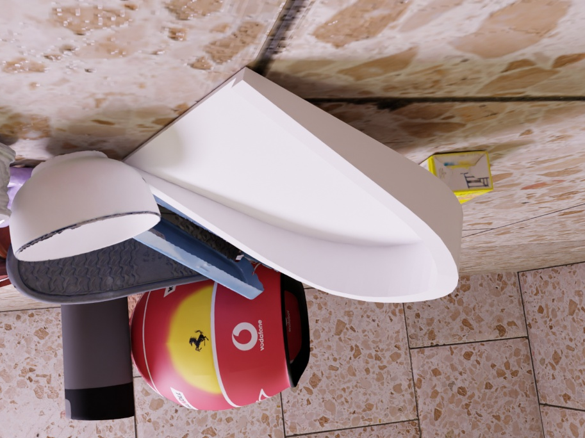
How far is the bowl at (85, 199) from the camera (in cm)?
45.5
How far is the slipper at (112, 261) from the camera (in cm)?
63.5
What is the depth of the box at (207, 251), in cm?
60.0
